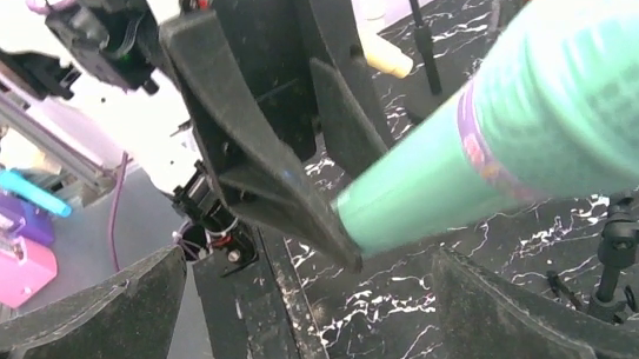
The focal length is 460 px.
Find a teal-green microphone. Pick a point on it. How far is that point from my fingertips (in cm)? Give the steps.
Where the fingertips would meet: pixel (306, 255), depth ≈ 14.9 cm
Teal-green microphone: pixel (571, 110), depth ≈ 8.0 cm
Forward = object depth − fingertip depth = 8.0 − 14.9 = -6.9 cm
Right of the fingertips ≈ 4.7 cm
Down from the fingertips ≈ -3.4 cm
Distance = √(forward² + right² + down²) = √((-6.9)² + 4.7² + (-3.4)²) = 9.0 cm
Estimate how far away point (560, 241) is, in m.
0.544
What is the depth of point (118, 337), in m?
0.098
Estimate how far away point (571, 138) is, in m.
0.082
